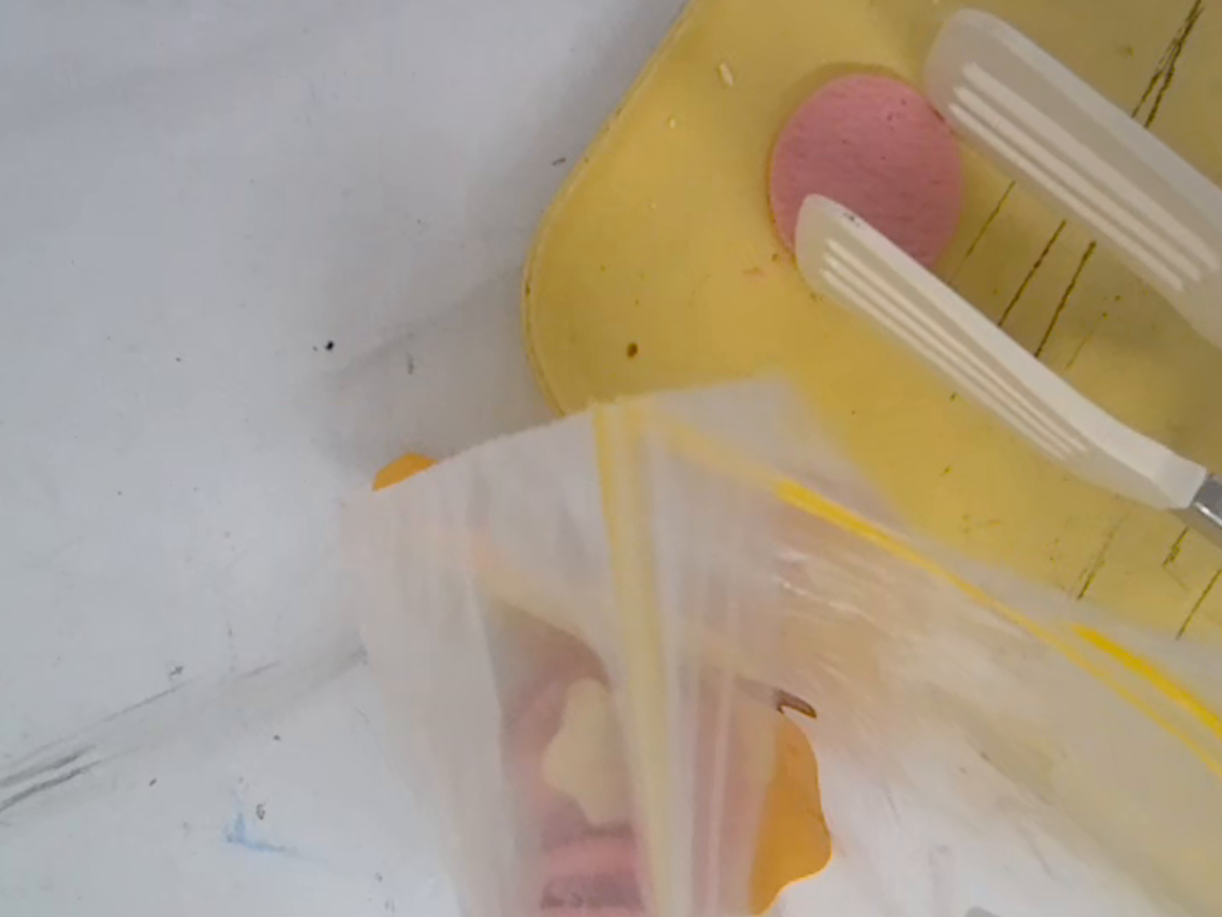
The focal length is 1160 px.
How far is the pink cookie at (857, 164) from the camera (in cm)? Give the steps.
Real size ≈ 4.3 cm
Edge pixels: (771, 156), (962, 175)
Apparent size = sqrt((962 - 771)^2 + (175 - 156)^2) = 192 px
Distance from the camera = focal length * real size / apparent size = 1160 * 4.3 / 192 = 26.0 cm
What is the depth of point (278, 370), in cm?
24.4
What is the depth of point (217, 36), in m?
0.233
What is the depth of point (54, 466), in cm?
24.0
